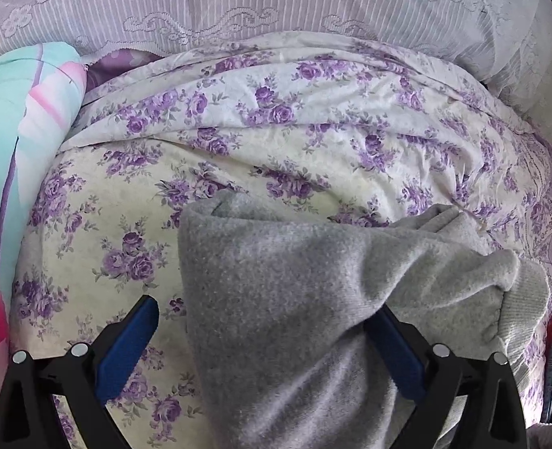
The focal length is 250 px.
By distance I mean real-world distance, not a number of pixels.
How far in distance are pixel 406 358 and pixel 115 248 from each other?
0.198 m

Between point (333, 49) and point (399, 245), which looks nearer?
point (399, 245)

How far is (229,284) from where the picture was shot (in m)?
0.077

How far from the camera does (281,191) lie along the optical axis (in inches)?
8.40

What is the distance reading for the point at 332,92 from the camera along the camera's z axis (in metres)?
0.194

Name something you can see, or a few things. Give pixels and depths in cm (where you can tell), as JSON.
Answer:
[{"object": "striped lace-trimmed cloth", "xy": [262, 0]}, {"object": "ribbed cuff", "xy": [523, 303]}, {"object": "grey pants", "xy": [294, 327], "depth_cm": 7.5}, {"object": "floral bedspread", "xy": [262, 125], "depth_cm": 20.1}]

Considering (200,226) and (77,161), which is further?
(77,161)

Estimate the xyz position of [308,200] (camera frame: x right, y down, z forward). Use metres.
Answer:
(0.029, -0.021, 0.214)

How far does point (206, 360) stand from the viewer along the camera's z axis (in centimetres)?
7.7

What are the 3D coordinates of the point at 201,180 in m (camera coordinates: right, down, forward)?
(-0.062, -0.037, 0.201)

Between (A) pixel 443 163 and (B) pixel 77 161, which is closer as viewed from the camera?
(B) pixel 77 161

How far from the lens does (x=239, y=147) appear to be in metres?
0.201

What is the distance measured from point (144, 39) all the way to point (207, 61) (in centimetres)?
10.1

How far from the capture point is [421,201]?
24.9 centimetres

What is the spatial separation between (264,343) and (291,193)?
156 millimetres

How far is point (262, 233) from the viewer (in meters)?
0.084

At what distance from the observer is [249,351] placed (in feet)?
0.242

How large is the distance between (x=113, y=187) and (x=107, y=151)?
0.154 feet
